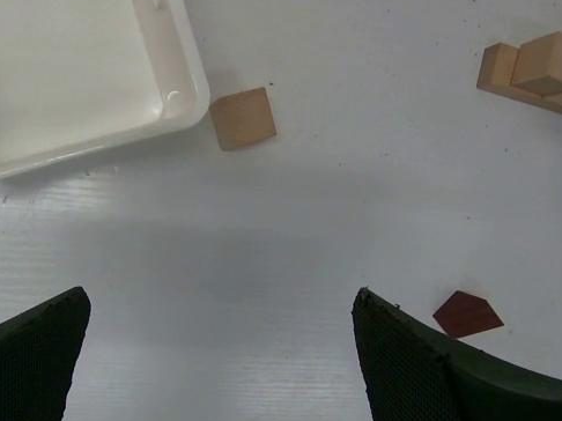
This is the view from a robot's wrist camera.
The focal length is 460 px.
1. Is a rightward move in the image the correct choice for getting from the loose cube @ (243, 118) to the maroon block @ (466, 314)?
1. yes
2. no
1
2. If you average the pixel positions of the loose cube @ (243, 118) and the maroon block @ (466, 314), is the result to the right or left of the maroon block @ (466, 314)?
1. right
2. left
2
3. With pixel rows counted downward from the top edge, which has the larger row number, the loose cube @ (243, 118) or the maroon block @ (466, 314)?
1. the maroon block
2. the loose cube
1
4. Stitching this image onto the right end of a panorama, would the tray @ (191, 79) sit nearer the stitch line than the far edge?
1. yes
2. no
1
